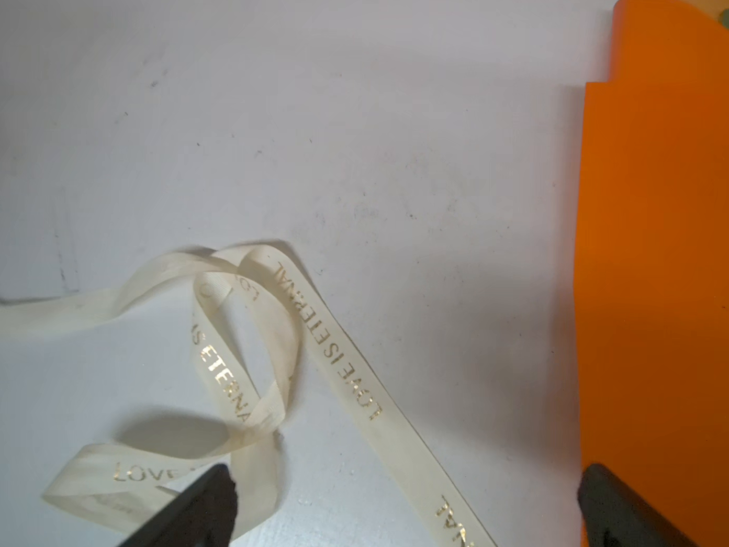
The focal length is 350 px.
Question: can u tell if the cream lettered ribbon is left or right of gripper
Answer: left

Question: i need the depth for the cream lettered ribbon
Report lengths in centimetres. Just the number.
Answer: 20.7

